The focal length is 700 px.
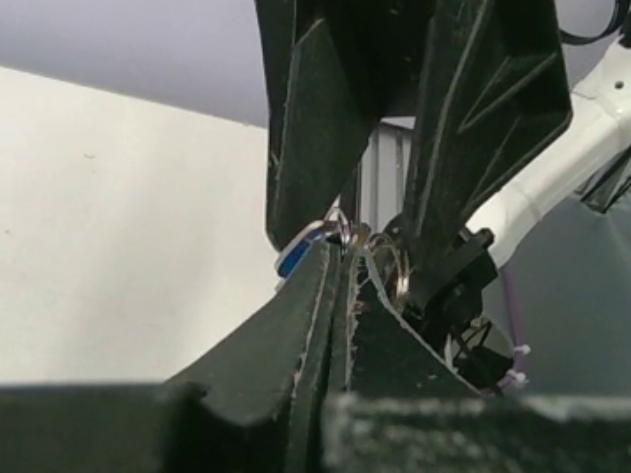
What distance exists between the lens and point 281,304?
0.11 metres

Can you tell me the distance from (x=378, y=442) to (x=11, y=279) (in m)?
0.59

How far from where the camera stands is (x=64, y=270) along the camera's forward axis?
590 millimetres

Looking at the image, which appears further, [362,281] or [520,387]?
[520,387]

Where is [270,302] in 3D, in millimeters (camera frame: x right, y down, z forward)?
(-7, 10, 110)

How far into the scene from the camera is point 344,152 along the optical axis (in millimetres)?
223

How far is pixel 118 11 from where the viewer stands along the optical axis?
744mm

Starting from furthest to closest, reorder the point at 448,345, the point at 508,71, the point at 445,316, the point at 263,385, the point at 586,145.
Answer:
the point at 448,345, the point at 445,316, the point at 586,145, the point at 508,71, the point at 263,385

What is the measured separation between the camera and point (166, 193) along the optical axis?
0.68m

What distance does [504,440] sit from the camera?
0.03 meters

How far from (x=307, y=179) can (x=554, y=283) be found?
1.875 feet

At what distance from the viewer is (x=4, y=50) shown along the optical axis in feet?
2.58

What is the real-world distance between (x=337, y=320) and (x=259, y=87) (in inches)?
28.35

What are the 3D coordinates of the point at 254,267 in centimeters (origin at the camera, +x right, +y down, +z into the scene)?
(-5.4, 2.7, 64.0)

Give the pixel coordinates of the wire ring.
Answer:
(388, 262)

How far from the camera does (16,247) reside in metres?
0.59

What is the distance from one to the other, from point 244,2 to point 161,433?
28.99 inches

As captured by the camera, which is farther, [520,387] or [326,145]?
[520,387]
